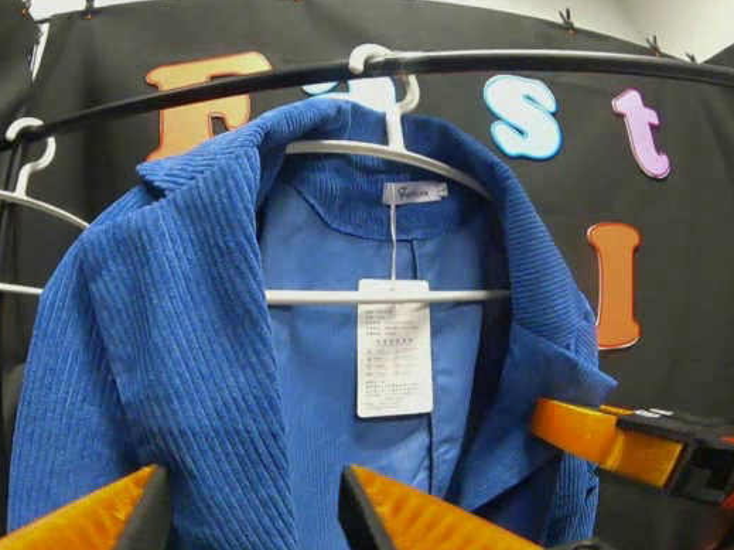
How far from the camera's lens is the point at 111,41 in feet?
2.881

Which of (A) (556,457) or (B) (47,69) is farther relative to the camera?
(B) (47,69)

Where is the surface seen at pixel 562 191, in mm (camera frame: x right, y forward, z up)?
(414, 867, 187)

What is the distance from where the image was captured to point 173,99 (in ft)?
1.054

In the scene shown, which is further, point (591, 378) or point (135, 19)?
point (135, 19)

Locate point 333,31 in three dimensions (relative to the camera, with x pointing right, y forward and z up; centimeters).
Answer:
(-4.9, 96.6, 67.5)

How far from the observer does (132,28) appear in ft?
2.928

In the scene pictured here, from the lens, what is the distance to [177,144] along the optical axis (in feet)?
2.807

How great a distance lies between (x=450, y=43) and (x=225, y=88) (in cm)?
86.6

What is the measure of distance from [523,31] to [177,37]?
34.59 inches

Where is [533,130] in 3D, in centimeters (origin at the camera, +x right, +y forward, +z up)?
(38.0, 89.8, 34.3)

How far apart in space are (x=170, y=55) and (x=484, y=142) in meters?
0.766

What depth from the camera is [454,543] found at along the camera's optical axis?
0.101 meters

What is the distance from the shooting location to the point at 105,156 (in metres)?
0.837

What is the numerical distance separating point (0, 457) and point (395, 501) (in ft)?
1.396

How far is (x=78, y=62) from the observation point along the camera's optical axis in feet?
2.809

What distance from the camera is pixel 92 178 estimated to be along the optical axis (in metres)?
0.829

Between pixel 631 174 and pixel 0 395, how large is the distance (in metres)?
1.150

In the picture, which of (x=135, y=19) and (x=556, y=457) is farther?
(x=135, y=19)

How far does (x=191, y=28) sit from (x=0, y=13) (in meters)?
0.500

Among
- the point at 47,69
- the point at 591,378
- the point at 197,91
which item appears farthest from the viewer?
the point at 47,69

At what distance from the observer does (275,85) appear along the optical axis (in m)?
0.312

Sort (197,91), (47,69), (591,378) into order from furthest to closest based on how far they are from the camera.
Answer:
1. (47,69)
2. (197,91)
3. (591,378)
